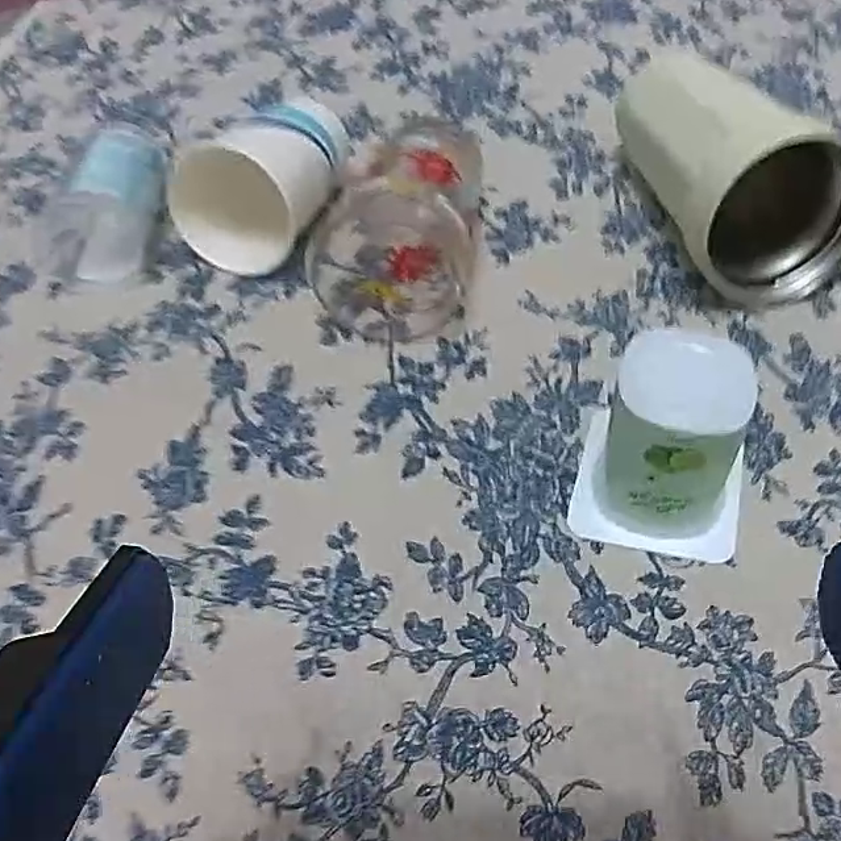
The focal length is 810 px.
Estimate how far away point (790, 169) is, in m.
0.384
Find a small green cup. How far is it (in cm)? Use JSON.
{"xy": [666, 449], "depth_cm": 25.1}
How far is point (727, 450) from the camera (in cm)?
25.4
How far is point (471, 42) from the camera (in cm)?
58.5
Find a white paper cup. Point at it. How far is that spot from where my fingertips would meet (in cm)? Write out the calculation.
Where the fingertips would meet: at (496, 531), depth: about 13.1 cm
White paper cup: at (254, 198), depth: about 36.2 cm
Ahead = object depth - fingertip depth = 36.2 - 13.1 = 23.1 cm
Right of the fingertips: about -11.3 cm
Down from the fingertips: about -9.2 cm
Total distance = sqrt(ahead^2 + right^2 + down^2) = sqrt(23.1^2 + (-11.3)^2 + (-9.2)^2) = 27.3 cm
